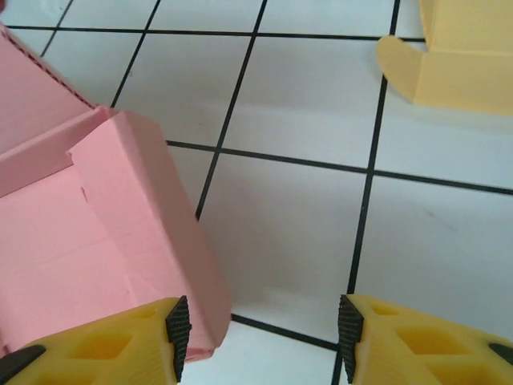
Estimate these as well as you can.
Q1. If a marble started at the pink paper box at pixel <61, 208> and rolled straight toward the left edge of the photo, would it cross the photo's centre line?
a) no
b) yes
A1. a)

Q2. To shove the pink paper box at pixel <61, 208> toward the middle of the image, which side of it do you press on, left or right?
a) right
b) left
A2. b)

